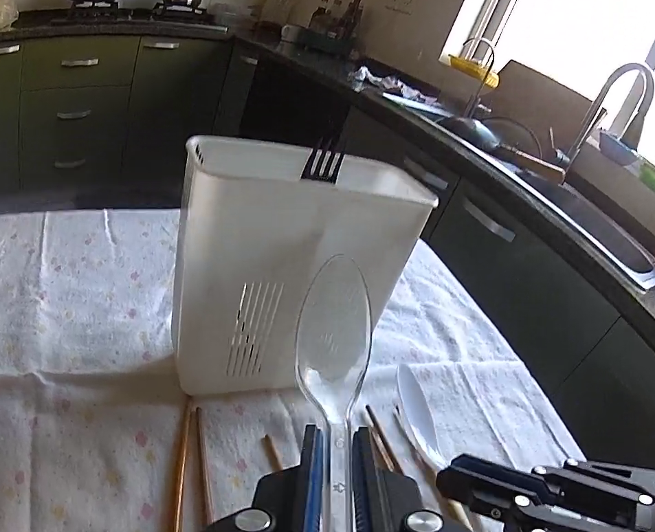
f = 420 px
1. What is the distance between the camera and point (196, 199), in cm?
19.4cm
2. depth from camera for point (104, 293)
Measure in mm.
325mm
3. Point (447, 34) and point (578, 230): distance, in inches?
45.5in
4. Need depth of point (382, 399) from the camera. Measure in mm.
323mm
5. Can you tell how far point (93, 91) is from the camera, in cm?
141.9cm
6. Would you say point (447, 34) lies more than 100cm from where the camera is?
yes
